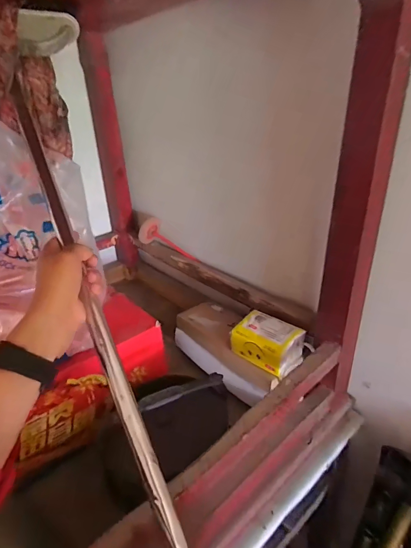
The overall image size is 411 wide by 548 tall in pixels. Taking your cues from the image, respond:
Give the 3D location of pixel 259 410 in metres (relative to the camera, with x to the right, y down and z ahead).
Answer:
(0.081, 0.207, 0.520)

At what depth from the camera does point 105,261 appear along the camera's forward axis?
128.4 cm

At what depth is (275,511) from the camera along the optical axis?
593 mm

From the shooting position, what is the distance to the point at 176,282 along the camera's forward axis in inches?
43.21

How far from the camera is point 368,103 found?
1.491ft

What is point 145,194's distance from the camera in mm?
1119

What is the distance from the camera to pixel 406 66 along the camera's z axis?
1.437 feet

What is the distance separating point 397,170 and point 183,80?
60.0 centimetres

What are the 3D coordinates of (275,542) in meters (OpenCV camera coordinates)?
(0.141, 0.539, 0.689)

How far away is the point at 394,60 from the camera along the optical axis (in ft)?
1.36

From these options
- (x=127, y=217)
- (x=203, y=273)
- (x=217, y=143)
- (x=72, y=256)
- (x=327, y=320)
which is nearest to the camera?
(x=72, y=256)

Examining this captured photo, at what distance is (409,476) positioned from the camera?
0.66 metres

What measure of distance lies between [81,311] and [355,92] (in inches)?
17.85

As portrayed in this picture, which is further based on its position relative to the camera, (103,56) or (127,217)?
(127,217)

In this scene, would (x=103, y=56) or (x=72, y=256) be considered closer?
(x=72, y=256)

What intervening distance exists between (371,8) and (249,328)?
53.4cm

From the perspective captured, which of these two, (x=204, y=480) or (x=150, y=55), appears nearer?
(x=204, y=480)

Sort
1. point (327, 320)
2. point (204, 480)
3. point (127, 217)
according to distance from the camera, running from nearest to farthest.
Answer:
point (204, 480), point (327, 320), point (127, 217)

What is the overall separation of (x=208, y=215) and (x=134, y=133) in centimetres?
36.4

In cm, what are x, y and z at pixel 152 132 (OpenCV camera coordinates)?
(-16.1, -43.1, 104.7)

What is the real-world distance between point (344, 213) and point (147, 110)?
2.433 ft

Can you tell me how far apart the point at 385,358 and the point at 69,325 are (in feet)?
2.15

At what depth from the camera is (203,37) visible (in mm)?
863
